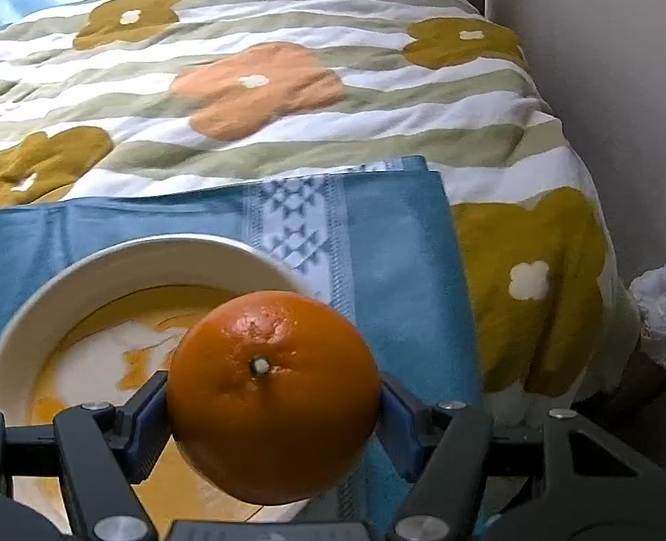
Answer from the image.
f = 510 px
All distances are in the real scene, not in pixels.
distance between the spot at 420,462 and the spot at 275,133: 0.701 m.
distance between the spot at 380,197 and the spot at 297,468: 0.270 m.
nearest to cam (the spot at 275,133|the spot at 320,207): The spot at 320,207.
